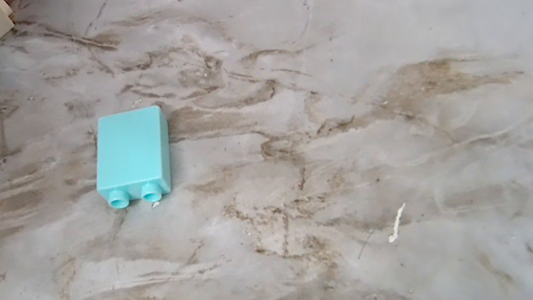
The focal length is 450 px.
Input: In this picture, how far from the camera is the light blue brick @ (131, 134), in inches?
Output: 8 in.
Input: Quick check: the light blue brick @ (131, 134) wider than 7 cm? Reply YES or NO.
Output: NO
